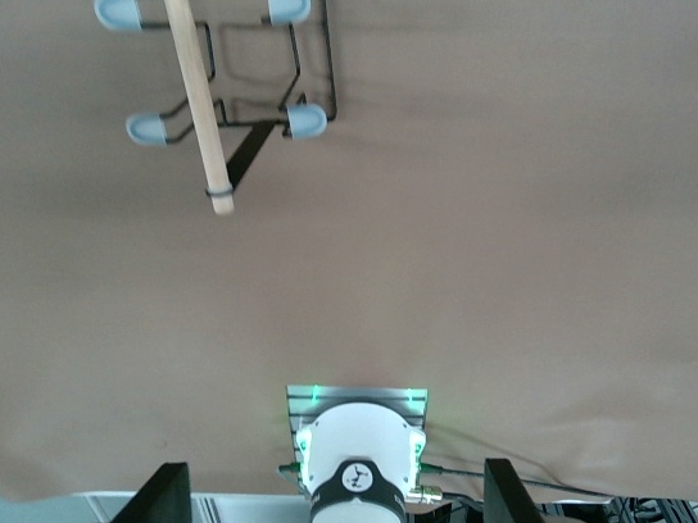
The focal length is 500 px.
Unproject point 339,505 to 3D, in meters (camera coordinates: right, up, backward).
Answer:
(-0.010, -0.260, -0.517)

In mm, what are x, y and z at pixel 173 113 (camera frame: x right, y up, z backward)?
(-166, 140, -484)

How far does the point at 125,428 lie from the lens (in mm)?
745

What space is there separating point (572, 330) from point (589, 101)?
0.930 feet

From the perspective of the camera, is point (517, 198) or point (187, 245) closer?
point (517, 198)

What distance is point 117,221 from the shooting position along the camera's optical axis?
1.813ft

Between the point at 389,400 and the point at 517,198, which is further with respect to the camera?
the point at 389,400

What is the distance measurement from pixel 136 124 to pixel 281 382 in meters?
0.428

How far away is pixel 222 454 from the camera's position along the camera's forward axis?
2.525 ft

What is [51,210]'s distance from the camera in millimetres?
549

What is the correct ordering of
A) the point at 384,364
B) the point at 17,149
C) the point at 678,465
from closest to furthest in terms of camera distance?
the point at 17,149
the point at 384,364
the point at 678,465

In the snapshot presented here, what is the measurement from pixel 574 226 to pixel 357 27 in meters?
0.303

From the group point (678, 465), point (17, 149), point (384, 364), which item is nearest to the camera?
point (17, 149)

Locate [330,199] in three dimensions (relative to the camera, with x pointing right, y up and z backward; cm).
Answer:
(-1.9, 6.5, -52.7)

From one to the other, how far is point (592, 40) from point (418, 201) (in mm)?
213

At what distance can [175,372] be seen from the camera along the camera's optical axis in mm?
676

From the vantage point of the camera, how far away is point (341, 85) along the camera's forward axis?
46.5 centimetres

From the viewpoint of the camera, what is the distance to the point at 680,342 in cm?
61.0

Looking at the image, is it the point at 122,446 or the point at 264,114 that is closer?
the point at 264,114

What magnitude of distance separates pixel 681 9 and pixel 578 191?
0.575ft

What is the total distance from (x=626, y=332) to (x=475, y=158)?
315mm

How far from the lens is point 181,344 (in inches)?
25.49

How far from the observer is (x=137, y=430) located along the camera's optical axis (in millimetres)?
746
